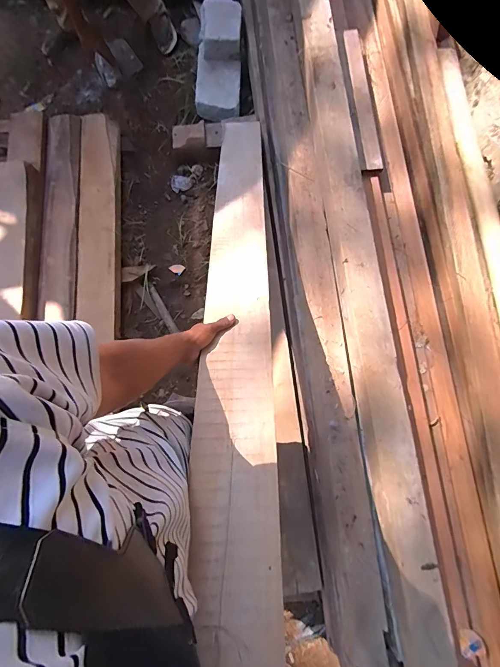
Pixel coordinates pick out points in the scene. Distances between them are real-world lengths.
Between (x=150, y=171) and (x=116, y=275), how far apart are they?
496 mm

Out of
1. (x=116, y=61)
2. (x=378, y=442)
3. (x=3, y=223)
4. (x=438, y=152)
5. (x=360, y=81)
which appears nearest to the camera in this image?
(x=378, y=442)

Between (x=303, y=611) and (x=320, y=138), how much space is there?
5.042 ft

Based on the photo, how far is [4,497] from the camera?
0.545 feet

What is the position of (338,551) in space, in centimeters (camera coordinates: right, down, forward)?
(24.0, 59.1, 92.0)

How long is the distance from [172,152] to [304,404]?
3.853 ft

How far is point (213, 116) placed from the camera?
56.28 inches

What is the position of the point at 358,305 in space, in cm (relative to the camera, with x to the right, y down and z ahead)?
(29.3, -7.6, 91.9)

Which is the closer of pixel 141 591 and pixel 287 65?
pixel 141 591

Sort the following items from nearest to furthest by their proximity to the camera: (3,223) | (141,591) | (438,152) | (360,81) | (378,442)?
1. (141,591)
2. (378,442)
3. (438,152)
4. (360,81)
5. (3,223)

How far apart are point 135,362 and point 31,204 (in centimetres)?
118.1

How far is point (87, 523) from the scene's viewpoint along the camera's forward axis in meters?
0.20

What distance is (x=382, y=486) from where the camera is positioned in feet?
2.82

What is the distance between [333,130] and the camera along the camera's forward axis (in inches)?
38.95

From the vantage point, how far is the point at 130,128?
148.3 centimetres

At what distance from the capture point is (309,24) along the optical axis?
1037mm

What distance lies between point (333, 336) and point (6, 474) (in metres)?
0.91

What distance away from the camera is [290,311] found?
118.0 centimetres

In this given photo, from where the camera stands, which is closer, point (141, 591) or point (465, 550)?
point (141, 591)

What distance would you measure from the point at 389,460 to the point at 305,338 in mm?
421

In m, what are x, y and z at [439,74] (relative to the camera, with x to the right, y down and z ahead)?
(0.593, -0.811, 1.060)

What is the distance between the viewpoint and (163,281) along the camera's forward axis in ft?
4.53

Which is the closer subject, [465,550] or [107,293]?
[465,550]
